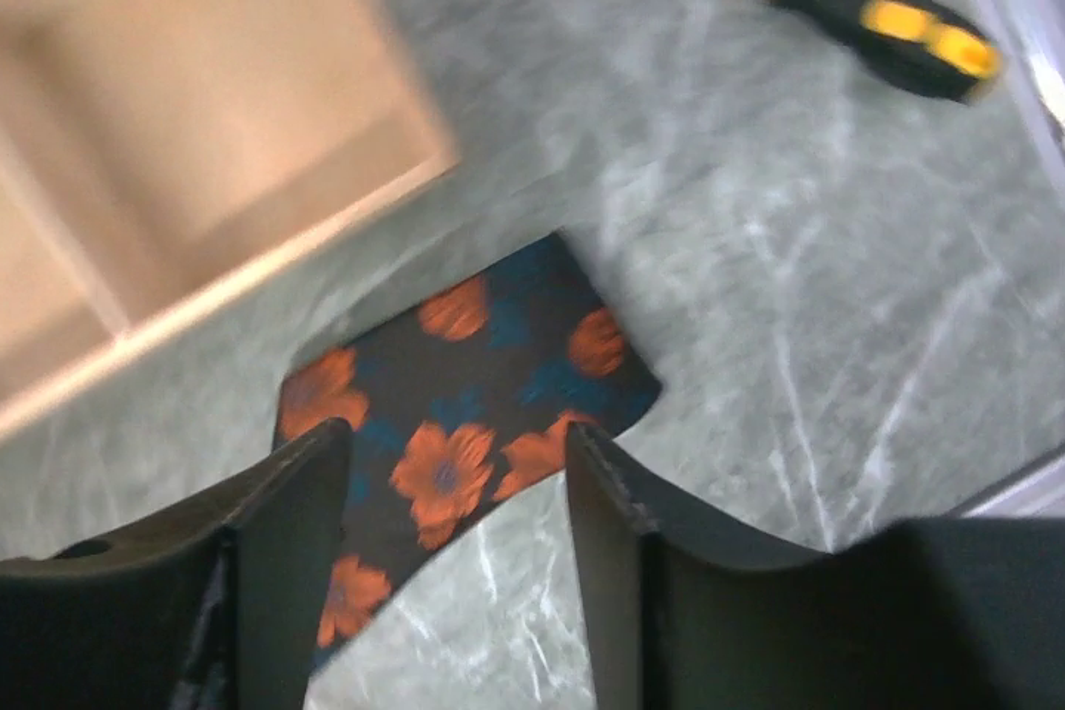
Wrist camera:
<question>Does the narrow orange-flower strip at column 441, row 472 measure less than 6 cm from side to side? Yes or no?</question>
<answer>yes</answer>
<question>camera to the screwdriver at column 916, row 43 distance pls</question>
<answer>21.0 cm</answer>
